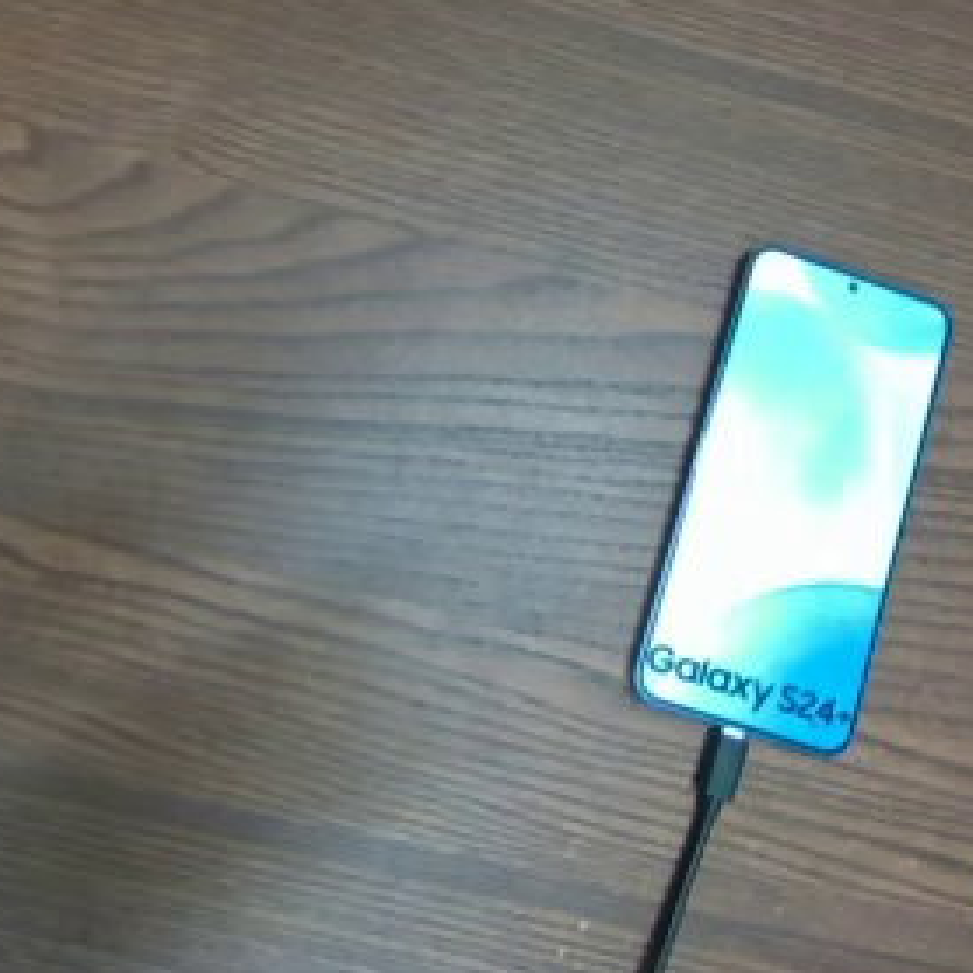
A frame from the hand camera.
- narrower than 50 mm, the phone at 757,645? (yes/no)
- No.
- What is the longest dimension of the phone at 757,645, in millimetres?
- ~157 mm.
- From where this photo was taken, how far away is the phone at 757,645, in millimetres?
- ~367 mm.
